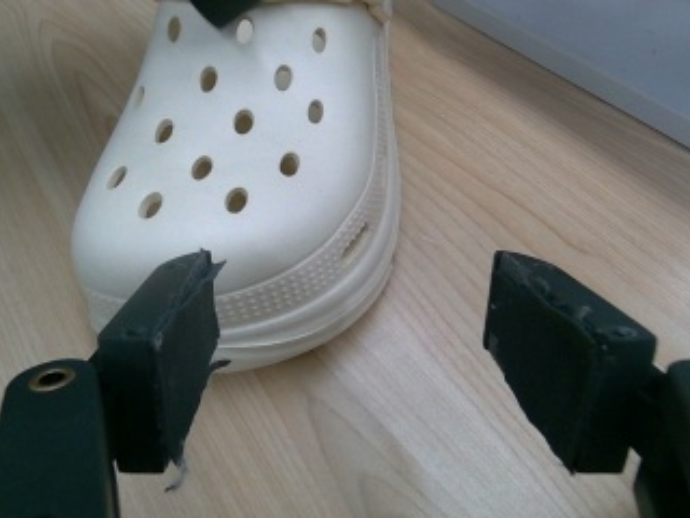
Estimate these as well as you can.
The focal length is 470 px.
Along the viewing direction, how far away is point (59, 391)? Use a full sentence. The depth at point (59, 391) is 6.2cm.
How far are point (371, 348) and point (59, 391) from each other? Use a full sentence. Point (371, 348) and point (59, 391) are 12.7cm apart.
camera to point (596, 363) distance pls
Use a full sentence. The z-distance from the camera to point (596, 363) is 7.0cm.
Where along the depth axis is point (117, 376), counting from the camera? Use a full sentence. The distance between the lens and point (117, 376) is 6.5cm.
